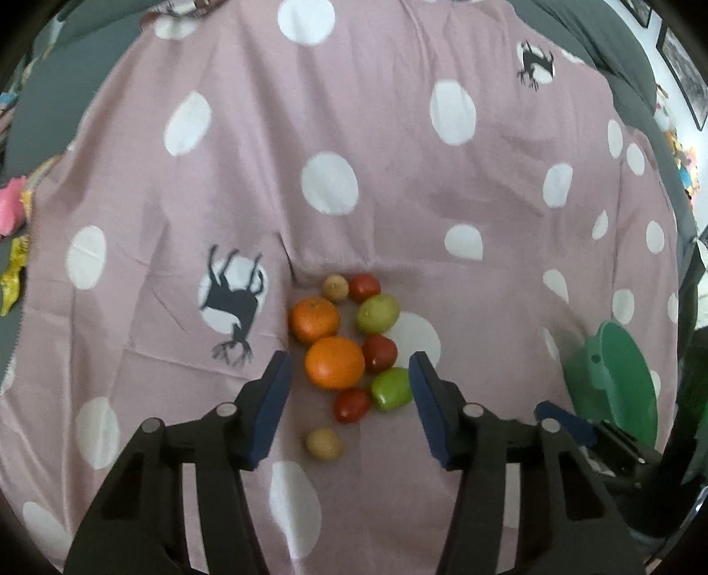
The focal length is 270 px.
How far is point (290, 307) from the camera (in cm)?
21.8
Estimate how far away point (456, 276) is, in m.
0.287
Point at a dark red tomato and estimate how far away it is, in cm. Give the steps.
Position in the image: (352, 402)
Opposite edges: (333, 405), (370, 405)
Size in pixels = 370 - 333 = 37 px
True size ~ 2.7 cm
Distance = focal length * true size / size in pixels = 270 * 2.7 / 37 = 19.7 cm
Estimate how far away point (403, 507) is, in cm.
15.2
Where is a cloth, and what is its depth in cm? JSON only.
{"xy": [318, 138], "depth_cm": 24.3}
